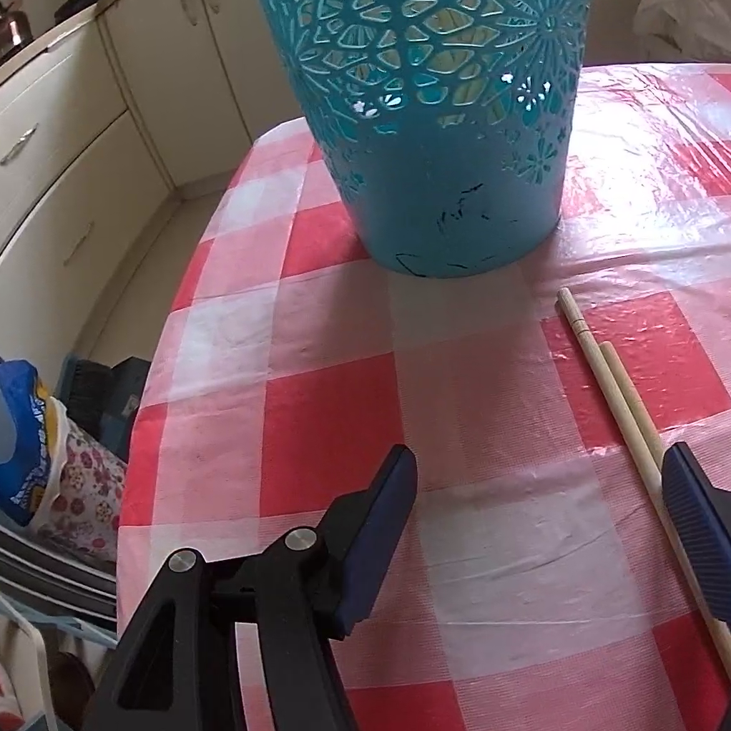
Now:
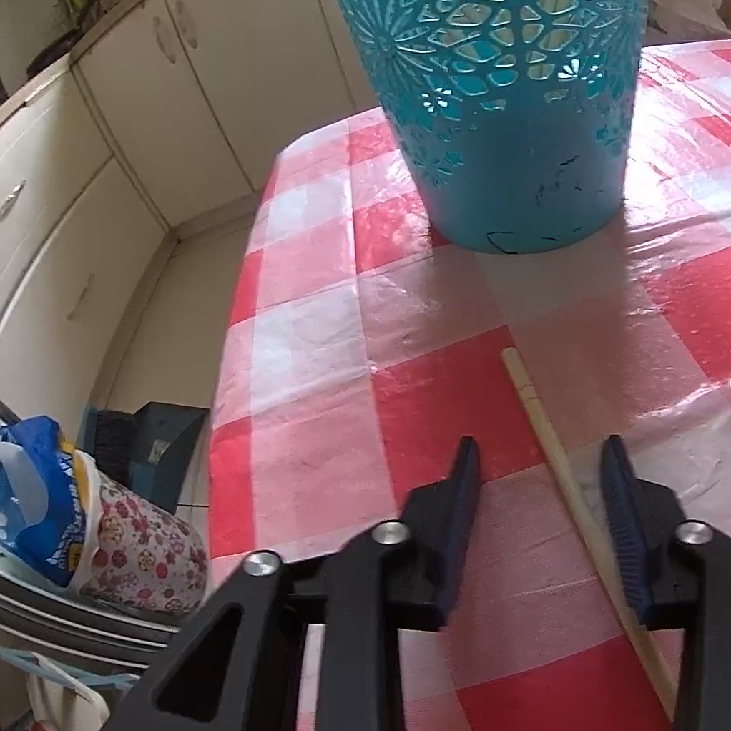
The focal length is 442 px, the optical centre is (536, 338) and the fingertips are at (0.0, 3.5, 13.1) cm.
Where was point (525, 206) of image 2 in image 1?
[428, 231]
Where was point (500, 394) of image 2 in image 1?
[369, 422]
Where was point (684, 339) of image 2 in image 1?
[570, 394]
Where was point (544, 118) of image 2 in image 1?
[440, 144]
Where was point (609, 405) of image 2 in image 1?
[467, 453]
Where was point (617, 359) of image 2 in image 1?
[490, 405]
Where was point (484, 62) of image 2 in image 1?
[374, 85]
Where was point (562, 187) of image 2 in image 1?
[466, 215]
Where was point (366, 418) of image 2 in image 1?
[254, 423]
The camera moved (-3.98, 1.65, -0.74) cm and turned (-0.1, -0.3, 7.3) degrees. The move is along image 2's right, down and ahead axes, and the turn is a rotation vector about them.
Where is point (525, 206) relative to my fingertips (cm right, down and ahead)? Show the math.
In image 1: (428, 231)
Lens distortion: small
Corrected for the turn = (428, 231) rotated by (0.1, 0.3, -7.3) degrees = (418, 245)
Parallax in x = 418 − 525 = -107 px
Pixels from centre = 418 − 536 = -118 px
Depth = (focal length × move right − pixels from centre × move ahead) / parallax = (442 × (-3.98) − (-118) × (-0.74)) / (-107) = (-1759.16 − 87.32) / (-107) = -1846.48 / (-107) = 17.3 cm
Right of the camera ≈ -0.5 cm
Down from the camera ≈ -5.3 cm
Offset = (right, down, depth) − fingertips = (-0.5, -5.3, 17.3) − (0.0, 3.5, 13.1) = (-0.5, -8.8, 4.2) cm
Is that point where the fingertips would close? no
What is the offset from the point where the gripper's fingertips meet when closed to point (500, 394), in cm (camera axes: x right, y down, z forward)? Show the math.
In image 1: (369, 422)
Lens distortion: too large to triangulate
Depth by eye ≈ 14.8 cm
Right of the camera = (x − centre x) × depth / focal length = (500 − 536) × 14.8 / 442 = -1.2 cm
Down from the camera = (y − centre y) × depth / focal length = (394 − 338) × 14.8 / 442 = 1.9 cm
Offset = (right, down, depth) − fingertips = (-1.2, 1.9, 14.8) − (0.0, 3.5, 13.1) = (-1.2, -1.6, 1.7) cm
Is that point where the fingertips would close? no
